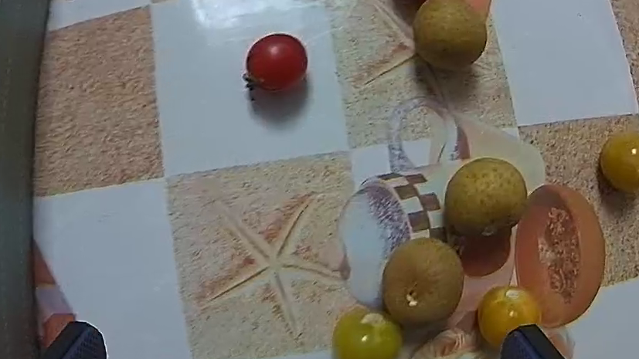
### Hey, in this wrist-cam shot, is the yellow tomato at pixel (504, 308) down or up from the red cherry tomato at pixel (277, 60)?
Down.

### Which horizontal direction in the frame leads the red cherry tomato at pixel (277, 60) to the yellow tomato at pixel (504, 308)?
Right.

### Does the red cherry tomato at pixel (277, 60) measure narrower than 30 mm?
Yes.

